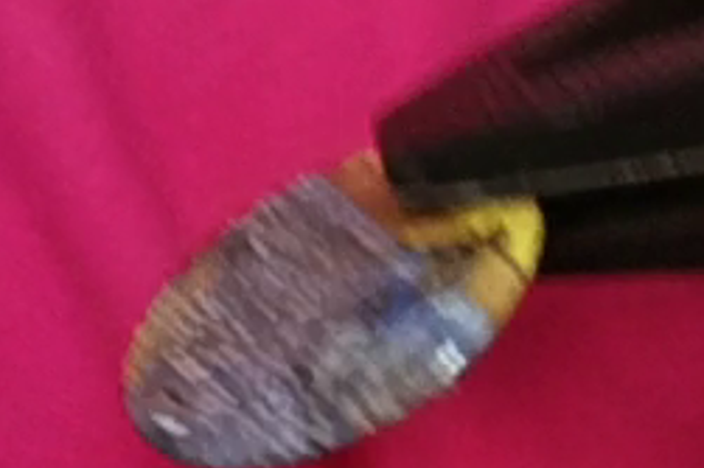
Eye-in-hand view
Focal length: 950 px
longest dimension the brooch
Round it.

About 4 cm

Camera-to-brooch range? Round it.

About 8 cm

